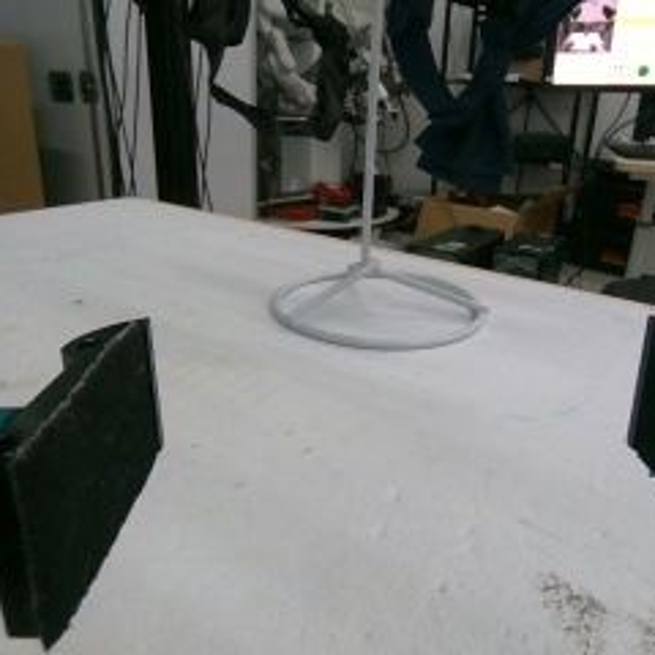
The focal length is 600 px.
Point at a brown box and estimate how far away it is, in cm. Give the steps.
Position in the image: (451, 211)
Edges: (418, 217), (557, 210)
Size in the image = sqrt((557 - 418)**2 + (217 - 210)**2) = 139 px
Physical size ~ 61.9 cm
Depth = focal length * physical size / size in the image = 600 * 61.9 / 139 = 267.2 cm
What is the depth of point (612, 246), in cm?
268.2
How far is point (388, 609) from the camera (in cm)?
16.5
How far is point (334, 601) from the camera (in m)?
0.167
